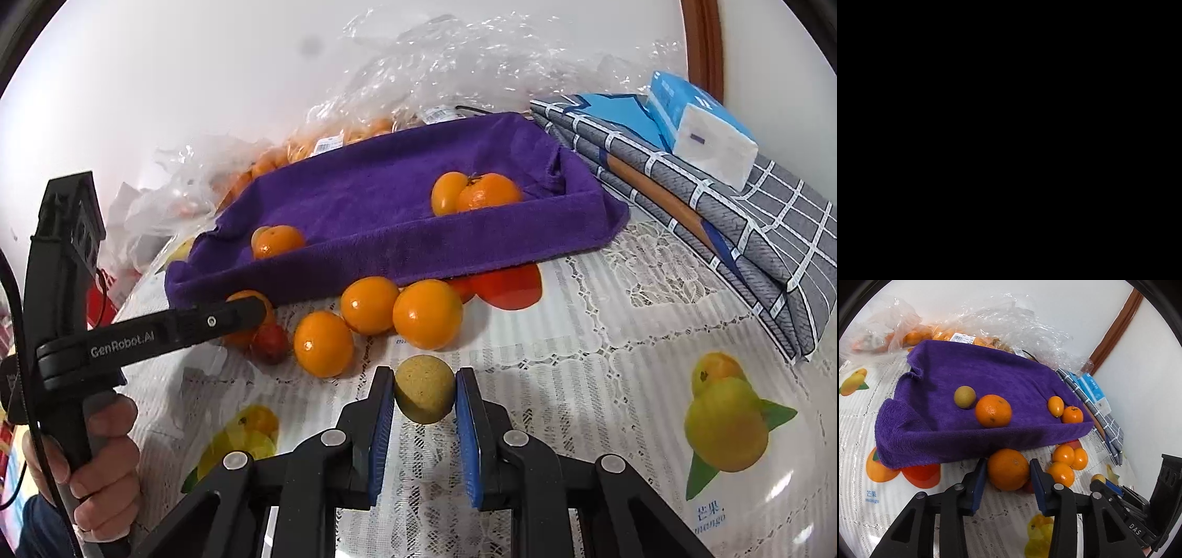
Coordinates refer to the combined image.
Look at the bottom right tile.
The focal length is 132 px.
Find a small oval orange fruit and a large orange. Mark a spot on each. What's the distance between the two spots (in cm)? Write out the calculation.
Small oval orange fruit: at (1056, 406), depth ~ 22.4 cm
Large orange: at (1008, 469), depth ~ 10.3 cm
Gap in the image plane ~ 11.3 cm
Depth gap = 22.4 - 10.3 = 12.1 cm
Total distance = sqrt(gap in the image plane**2 + depth gap**2) = sqrt(11.3**2 + 12.1**2) = 16.6 cm
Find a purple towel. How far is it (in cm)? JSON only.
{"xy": [976, 380], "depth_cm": 19.9}
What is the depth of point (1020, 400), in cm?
21.9
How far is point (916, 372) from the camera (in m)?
0.114
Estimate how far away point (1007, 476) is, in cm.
10.2
